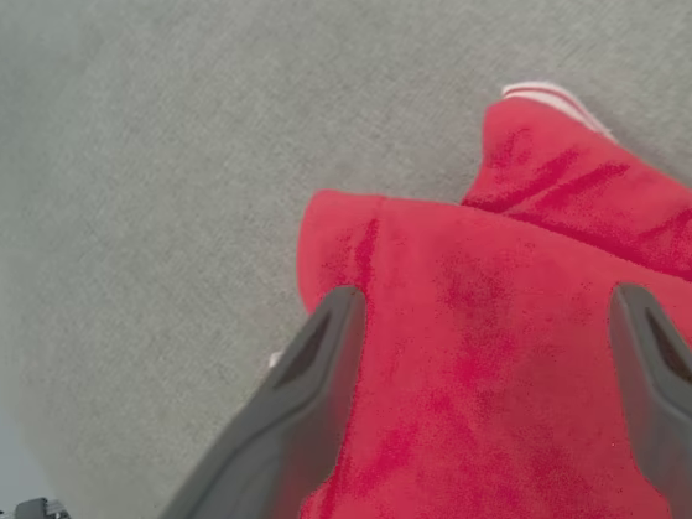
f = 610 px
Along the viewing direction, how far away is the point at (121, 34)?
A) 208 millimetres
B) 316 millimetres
B

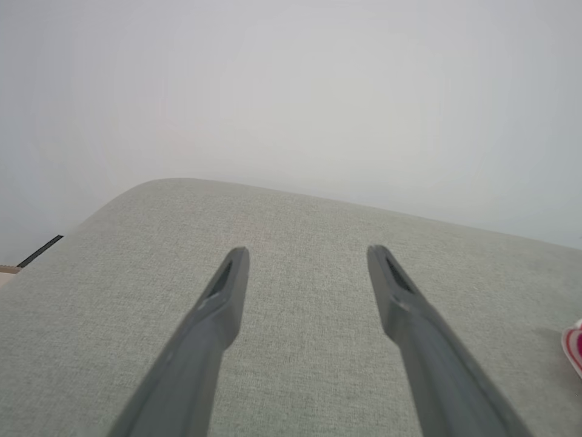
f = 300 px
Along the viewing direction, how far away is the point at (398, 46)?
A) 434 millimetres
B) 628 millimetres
A

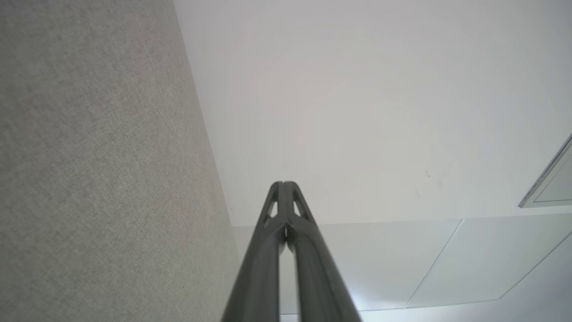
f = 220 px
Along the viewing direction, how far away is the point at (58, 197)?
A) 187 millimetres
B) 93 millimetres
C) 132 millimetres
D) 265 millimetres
C

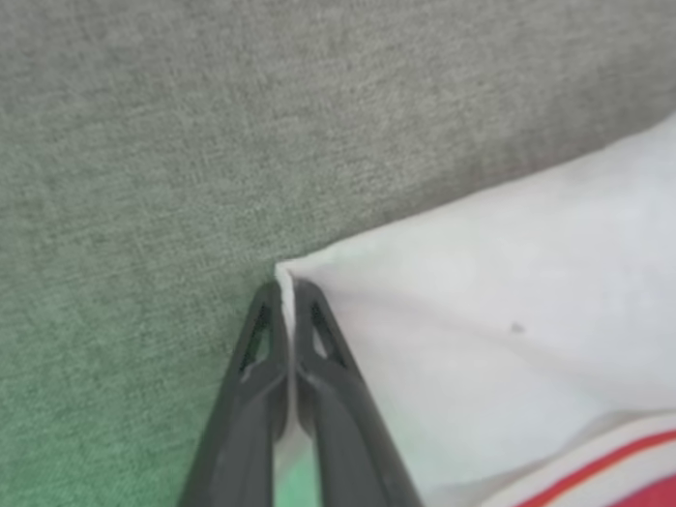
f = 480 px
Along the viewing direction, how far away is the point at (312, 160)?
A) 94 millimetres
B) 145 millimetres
A

